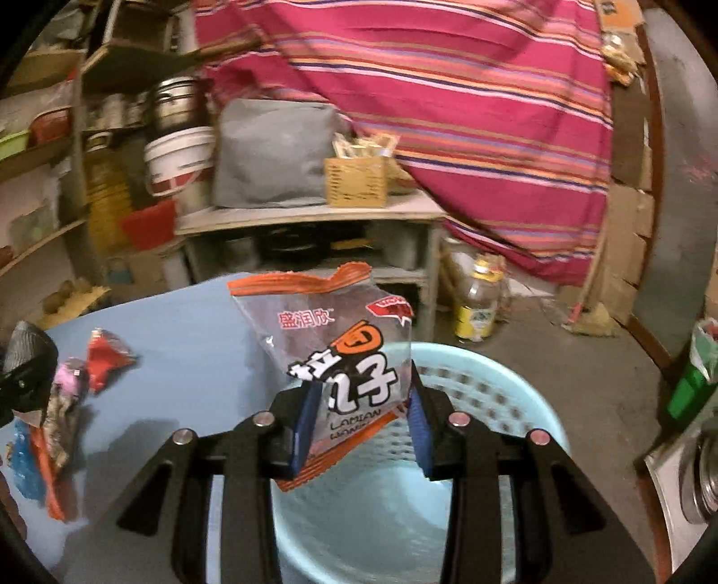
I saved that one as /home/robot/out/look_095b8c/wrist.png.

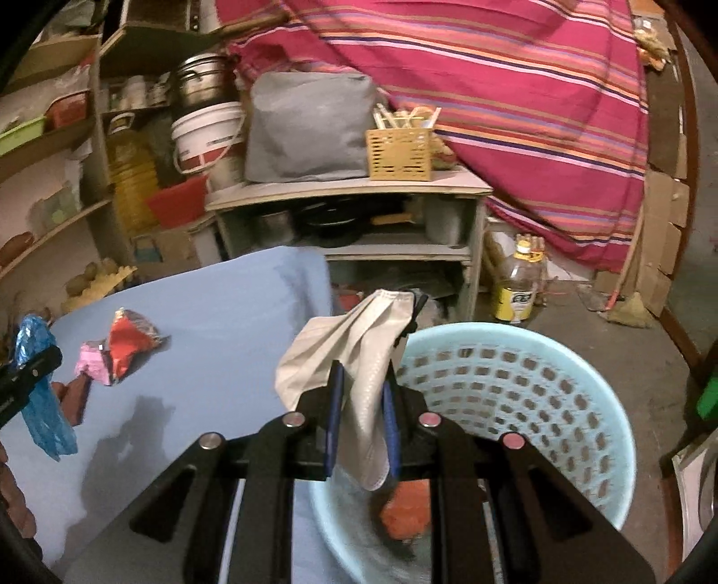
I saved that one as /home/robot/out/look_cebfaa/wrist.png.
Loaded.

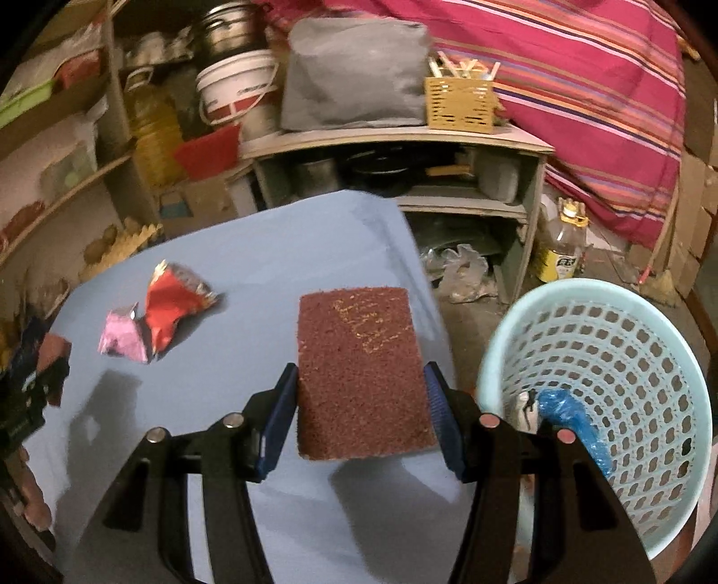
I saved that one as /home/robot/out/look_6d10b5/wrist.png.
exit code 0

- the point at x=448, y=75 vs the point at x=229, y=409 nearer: the point at x=229, y=409
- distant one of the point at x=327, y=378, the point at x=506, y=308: the point at x=506, y=308
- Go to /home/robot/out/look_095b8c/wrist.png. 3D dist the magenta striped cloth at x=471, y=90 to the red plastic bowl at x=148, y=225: 1.208 meters
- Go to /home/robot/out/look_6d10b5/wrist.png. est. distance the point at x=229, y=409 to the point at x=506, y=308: 0.855 meters
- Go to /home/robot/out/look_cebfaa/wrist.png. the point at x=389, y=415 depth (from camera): 0.082 meters
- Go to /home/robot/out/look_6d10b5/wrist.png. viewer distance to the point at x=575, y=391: 0.251 meters
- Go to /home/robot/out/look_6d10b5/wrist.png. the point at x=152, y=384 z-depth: 0.196 meters
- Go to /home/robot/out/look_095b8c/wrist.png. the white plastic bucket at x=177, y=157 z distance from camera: 0.747 meters
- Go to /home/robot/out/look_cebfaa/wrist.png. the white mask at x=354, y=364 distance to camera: 0.115 meters
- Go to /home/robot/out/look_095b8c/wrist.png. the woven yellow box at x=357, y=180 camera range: 0.648 meters
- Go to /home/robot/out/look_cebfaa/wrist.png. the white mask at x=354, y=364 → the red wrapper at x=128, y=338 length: 0.314 meters
